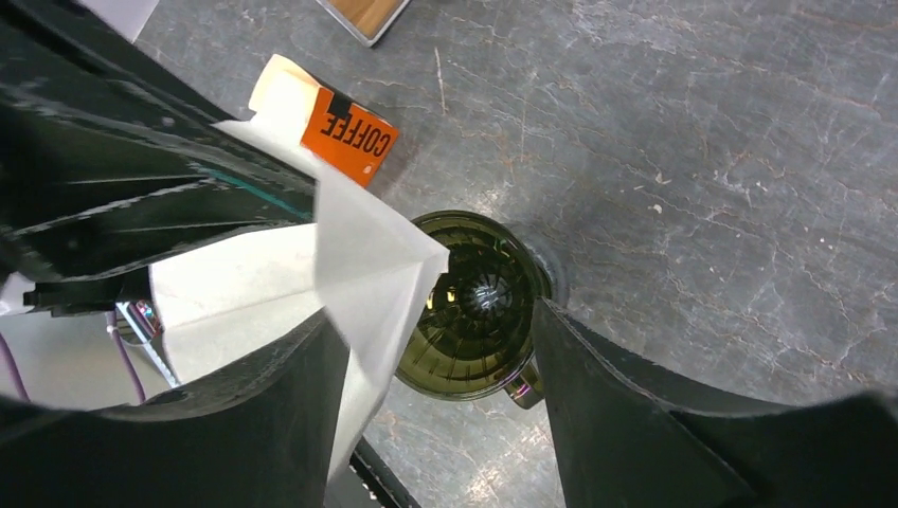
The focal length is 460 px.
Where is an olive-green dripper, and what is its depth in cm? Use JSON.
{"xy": [481, 319], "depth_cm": 32.4}
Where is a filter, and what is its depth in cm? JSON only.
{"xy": [354, 266], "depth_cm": 13.8}
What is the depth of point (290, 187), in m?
0.137
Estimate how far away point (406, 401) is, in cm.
44.9
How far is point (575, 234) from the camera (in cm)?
39.9
